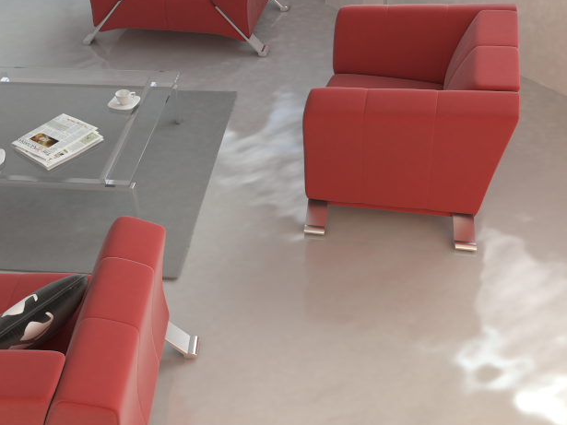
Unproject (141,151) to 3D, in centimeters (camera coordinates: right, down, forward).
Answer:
(-70, -30, 402)

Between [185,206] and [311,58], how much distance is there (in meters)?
1.71

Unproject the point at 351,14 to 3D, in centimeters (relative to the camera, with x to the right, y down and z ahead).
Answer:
(36, -104, 431)

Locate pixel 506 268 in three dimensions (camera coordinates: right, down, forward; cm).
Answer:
(101, 25, 370)

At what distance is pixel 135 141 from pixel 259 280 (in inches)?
39.5

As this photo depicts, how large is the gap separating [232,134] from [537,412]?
7.73ft

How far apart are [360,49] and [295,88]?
2.61ft

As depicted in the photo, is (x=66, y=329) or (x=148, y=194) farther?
(x=148, y=194)

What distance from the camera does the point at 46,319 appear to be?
2600 mm

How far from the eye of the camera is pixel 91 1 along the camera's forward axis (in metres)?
5.38

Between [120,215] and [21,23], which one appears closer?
[120,215]

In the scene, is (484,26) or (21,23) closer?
(484,26)

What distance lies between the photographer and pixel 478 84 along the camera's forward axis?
3.56 metres

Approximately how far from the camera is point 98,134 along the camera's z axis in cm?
410

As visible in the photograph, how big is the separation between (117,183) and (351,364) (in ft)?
4.56

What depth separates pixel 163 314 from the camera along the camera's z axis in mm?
3231

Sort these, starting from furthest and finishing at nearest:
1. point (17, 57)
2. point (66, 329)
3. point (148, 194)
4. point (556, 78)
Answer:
point (17, 57) → point (556, 78) → point (148, 194) → point (66, 329)

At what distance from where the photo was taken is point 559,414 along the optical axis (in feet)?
10.0

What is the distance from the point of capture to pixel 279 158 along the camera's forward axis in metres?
4.46

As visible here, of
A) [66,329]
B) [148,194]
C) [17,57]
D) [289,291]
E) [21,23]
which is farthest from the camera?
[21,23]

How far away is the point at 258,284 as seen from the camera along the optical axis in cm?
367

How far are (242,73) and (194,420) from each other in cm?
272

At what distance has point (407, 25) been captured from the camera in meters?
4.26
